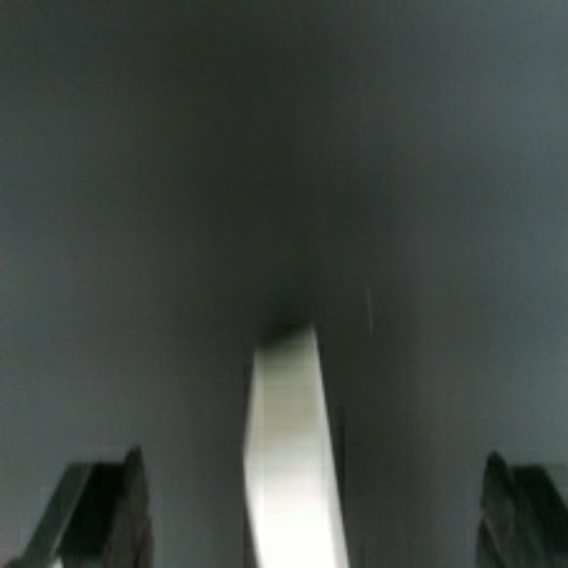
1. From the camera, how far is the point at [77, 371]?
roughly 14.3 cm
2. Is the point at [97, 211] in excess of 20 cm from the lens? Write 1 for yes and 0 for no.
0
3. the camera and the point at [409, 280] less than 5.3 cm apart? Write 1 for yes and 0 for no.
0
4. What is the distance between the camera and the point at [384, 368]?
roughly 13.8 cm
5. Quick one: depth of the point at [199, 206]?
roughly 13.0 cm
